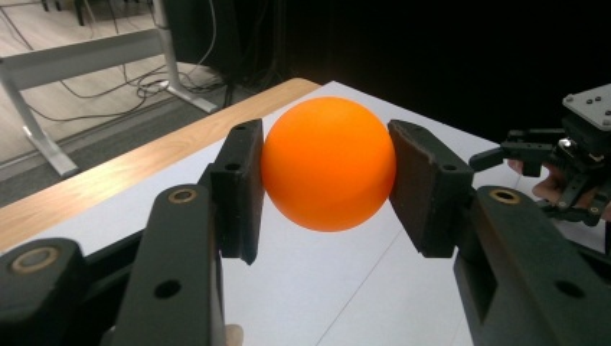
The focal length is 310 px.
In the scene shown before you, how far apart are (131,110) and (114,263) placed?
2058 millimetres

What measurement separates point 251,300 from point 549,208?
30.5 cm

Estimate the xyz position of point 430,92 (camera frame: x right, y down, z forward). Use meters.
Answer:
(0.500, -0.321, 1.249)

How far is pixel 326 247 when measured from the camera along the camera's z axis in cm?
34.7

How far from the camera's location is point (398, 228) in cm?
37.8

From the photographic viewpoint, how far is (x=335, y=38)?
148.7 cm

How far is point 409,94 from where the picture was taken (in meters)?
1.322

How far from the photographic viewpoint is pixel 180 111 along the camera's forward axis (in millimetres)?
1876

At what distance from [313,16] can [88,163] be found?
1.267 m

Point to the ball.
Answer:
(327, 165)

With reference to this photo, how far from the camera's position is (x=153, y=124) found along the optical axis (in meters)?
1.745

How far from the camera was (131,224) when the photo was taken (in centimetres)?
34.8

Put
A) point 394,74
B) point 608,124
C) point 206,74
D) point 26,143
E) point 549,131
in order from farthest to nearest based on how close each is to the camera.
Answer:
1. point 206,74
2. point 26,143
3. point 394,74
4. point 549,131
5. point 608,124

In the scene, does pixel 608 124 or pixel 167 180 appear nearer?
pixel 608 124

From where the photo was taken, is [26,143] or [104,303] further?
[26,143]

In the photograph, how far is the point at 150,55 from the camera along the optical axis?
1.807m

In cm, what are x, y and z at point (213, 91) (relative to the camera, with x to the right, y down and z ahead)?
(-61.3, -54.7, 209.5)

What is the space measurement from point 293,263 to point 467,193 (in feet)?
0.886
